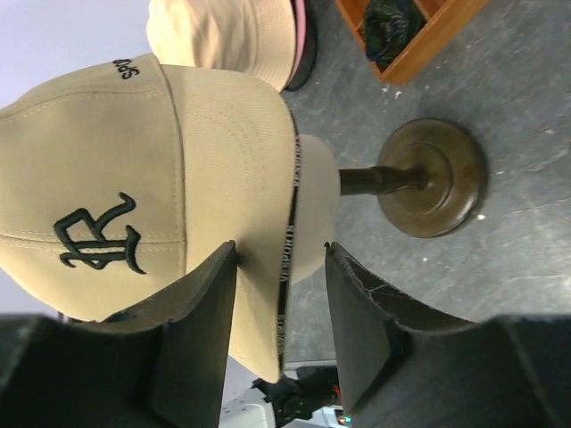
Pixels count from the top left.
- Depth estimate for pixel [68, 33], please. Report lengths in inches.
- About 26.1 in.
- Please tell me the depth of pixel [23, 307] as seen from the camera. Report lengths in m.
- Close to 0.737 m.
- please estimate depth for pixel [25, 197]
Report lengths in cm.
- It's roughly 17.3 cm from the lens.
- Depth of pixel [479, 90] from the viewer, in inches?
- 15.6 in, roughly.
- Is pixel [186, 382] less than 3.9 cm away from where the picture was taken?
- no
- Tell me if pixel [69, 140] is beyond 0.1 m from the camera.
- yes
